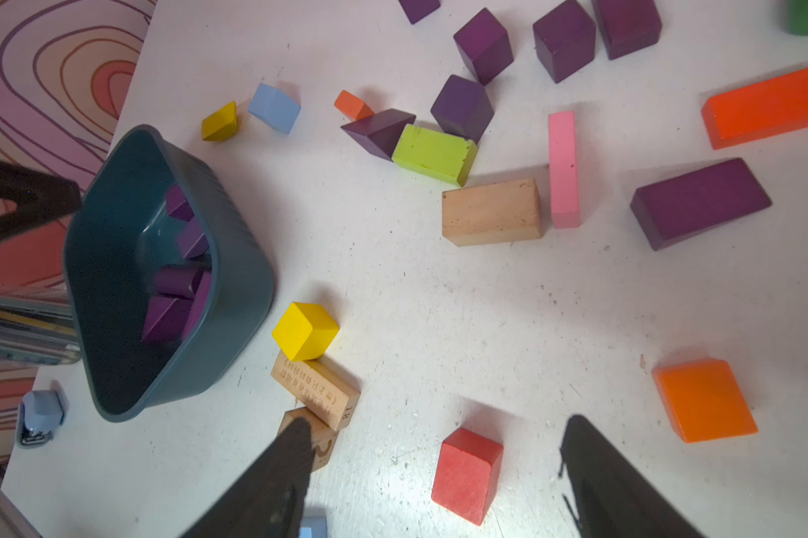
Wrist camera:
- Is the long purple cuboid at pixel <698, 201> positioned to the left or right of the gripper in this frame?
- Confirmed: right.
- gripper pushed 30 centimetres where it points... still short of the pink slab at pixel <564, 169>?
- No.
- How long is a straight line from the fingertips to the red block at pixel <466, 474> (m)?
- Looks like 0.110 metres.
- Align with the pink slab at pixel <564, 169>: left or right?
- Right!
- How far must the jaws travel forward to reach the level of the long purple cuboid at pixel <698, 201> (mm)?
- Approx. 105 millimetres.
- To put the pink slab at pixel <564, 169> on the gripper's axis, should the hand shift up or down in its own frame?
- The gripper should go up.
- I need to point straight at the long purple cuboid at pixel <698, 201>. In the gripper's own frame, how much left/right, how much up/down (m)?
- Move 0.136 metres right and 0.029 metres up.
